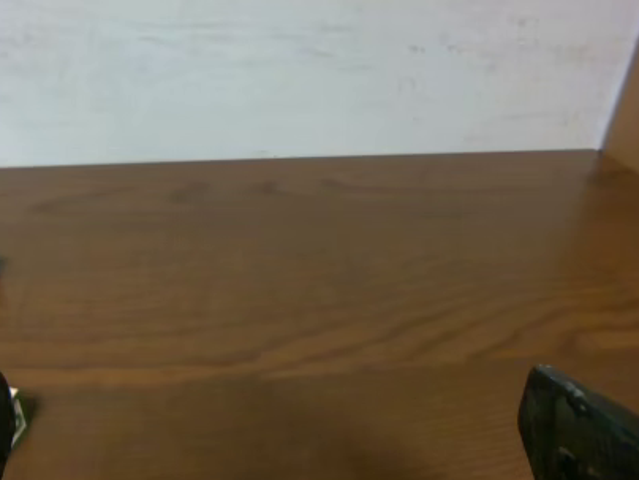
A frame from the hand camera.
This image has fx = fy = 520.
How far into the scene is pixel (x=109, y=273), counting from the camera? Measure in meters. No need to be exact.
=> The z-distance from the camera to pixel (x=109, y=273) is 0.40 m.
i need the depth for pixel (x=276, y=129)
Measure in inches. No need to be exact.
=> The depth of pixel (x=276, y=129) is 23 in.
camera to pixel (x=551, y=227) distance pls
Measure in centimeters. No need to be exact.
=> Pixel (x=551, y=227) lies at roughly 54 cm from the camera.
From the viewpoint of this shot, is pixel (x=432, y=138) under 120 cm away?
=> yes
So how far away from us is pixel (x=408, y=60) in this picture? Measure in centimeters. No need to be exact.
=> The camera is separated from pixel (x=408, y=60) by 60 cm.
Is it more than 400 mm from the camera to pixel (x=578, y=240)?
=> yes
